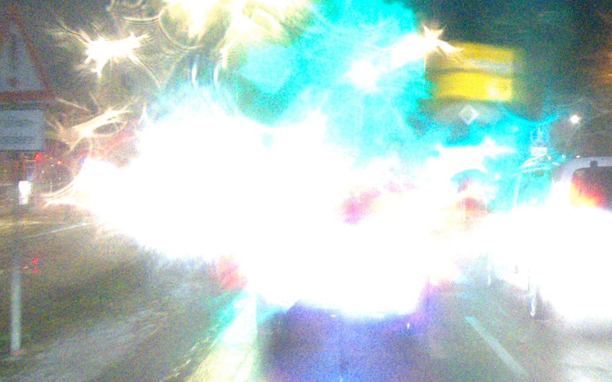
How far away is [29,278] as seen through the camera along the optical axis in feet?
44.2

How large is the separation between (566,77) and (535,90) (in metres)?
4.06

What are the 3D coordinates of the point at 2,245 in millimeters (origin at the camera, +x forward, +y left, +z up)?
(19397, 6504, -1121)

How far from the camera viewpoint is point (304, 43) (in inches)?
2937

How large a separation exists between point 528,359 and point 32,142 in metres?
4.66

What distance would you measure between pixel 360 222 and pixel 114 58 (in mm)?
2650

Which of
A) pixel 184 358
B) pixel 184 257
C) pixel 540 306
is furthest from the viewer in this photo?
pixel 184 257

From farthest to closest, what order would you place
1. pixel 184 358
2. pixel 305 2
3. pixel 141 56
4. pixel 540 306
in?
pixel 305 2 → pixel 540 306 → pixel 184 358 → pixel 141 56

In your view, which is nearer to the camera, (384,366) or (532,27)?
(384,366)

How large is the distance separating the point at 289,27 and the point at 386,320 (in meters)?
67.7

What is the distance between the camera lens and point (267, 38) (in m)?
77.4

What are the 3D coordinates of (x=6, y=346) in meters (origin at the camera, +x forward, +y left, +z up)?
(6.84, 2.27, -1.13)

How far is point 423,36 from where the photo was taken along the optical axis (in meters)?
32.1

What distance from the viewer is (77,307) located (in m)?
9.48

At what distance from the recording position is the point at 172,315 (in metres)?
8.73

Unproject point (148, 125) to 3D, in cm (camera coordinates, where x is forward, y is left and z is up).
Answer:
(666, 118, 47)

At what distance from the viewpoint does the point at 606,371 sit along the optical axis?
8611 millimetres

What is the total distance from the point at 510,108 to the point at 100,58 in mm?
27395

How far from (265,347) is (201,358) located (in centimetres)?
66

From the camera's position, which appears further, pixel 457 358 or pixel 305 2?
pixel 305 2

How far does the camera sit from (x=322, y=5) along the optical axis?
7431 cm

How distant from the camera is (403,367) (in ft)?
25.6

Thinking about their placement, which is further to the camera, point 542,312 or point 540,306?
point 540,306
